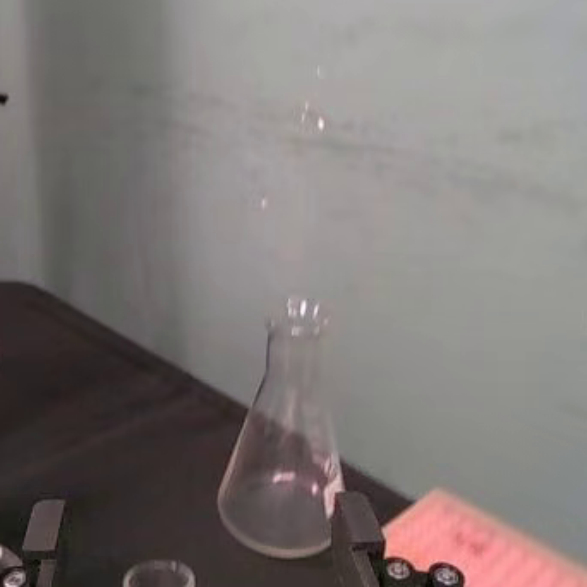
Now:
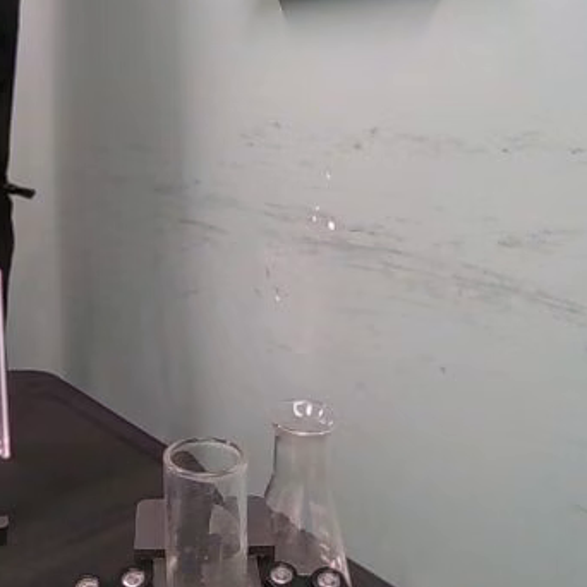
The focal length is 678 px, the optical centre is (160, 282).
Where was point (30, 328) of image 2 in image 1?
[8, 242]
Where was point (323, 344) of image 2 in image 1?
[310, 248]
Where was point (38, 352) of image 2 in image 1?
[17, 263]
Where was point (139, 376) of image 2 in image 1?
[122, 287]
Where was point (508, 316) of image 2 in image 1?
[503, 215]
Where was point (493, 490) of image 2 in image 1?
[479, 390]
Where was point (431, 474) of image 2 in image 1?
[417, 377]
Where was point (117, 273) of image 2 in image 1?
[97, 182]
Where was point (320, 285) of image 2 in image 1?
[307, 188]
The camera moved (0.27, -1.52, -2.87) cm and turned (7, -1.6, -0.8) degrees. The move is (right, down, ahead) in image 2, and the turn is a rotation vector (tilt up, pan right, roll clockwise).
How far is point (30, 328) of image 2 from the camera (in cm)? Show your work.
Match in image 1: (8, 242)
Lens distortion: small
With the camera's turn undone = (8, 242) rotated by (-7, 1.6, 0.8) degrees = (28, 323)
Parallax in y = 323 − 328 = -5 px, too small to triangulate
Estimated depth ≈ 157.1 cm
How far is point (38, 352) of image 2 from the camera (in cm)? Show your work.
Match in image 1: (17, 263)
Lens distortion: small
With the camera's turn undone = (17, 263) rotated by (-7, 1.6, 0.8) degrees = (36, 344)
Parallax in y = 344 − 352 = -8 px, too small to triangulate
Estimated depth ≈ 155.7 cm
